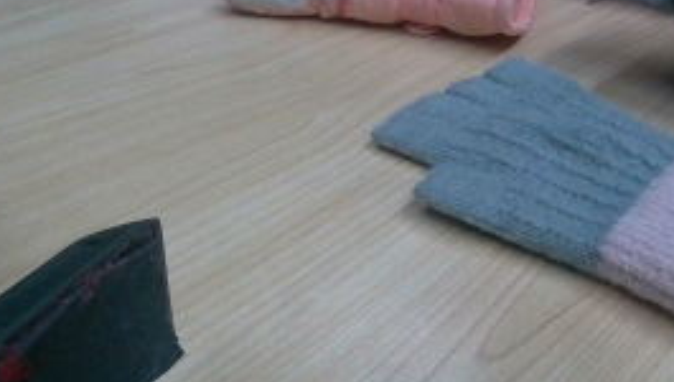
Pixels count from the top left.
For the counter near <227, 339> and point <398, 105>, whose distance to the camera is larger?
Point <398, 105>.
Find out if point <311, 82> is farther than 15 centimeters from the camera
Yes.
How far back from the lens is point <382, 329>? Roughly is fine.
16 centimeters.
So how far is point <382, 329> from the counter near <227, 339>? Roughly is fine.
4 centimeters.
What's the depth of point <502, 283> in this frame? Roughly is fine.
17 centimeters.
